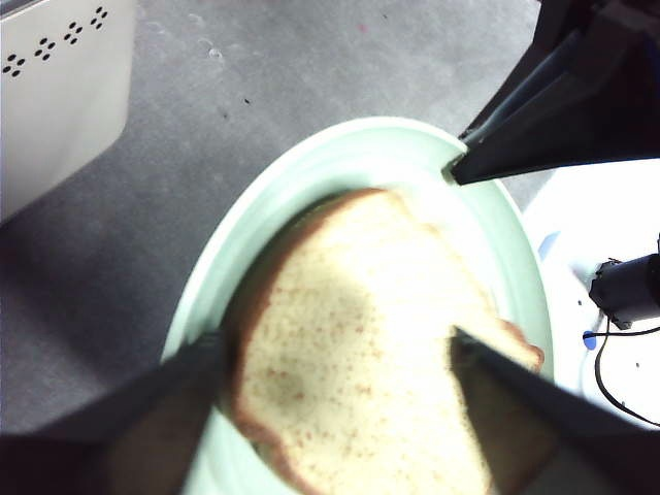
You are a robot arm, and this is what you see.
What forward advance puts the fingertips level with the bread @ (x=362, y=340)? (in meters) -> 0.007 meters.
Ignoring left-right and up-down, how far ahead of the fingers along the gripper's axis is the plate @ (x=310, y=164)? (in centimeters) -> 2.7 centimeters.
